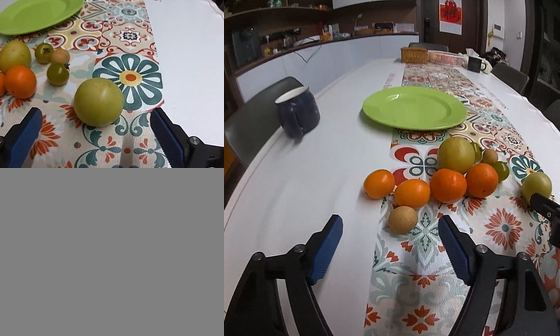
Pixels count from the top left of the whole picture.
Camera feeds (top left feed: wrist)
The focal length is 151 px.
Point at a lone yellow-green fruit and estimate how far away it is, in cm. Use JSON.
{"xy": [98, 101], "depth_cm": 12.8}
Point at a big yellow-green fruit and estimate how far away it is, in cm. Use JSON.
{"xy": [14, 56], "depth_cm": 17.2}
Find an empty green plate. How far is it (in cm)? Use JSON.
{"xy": [39, 11], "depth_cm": 32.7}
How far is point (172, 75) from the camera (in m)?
0.19
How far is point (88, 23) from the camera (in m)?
0.28
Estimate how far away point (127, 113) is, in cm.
15.8
